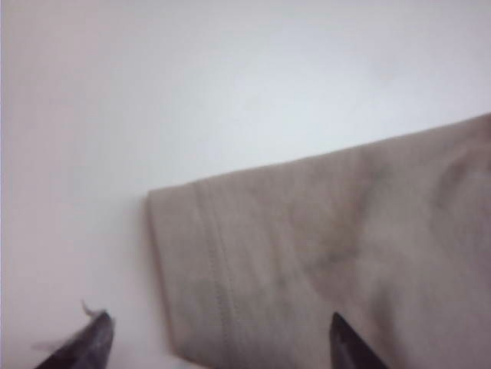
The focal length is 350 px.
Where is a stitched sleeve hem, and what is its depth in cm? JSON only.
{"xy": [219, 284], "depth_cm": 15.2}
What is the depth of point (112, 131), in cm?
15.9
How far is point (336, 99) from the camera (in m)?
0.173
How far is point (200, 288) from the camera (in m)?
0.151
